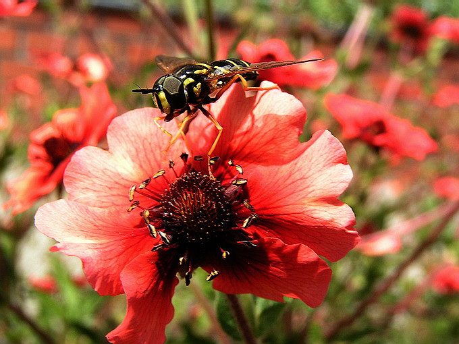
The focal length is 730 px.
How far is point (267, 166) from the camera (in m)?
0.064
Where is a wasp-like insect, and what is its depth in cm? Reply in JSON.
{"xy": [201, 86], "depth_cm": 6.3}
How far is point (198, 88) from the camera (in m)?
0.062
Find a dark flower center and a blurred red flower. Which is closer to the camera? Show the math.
Dark flower center: at (197, 216), depth ≈ 6.5 cm
Blurred red flower: at (60, 145), depth ≈ 9.1 cm
Depths: 6.5 < 9.1
Closer to the camera: dark flower center
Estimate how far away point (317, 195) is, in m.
0.060
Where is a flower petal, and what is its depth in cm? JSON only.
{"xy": [306, 198], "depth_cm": 6.1}
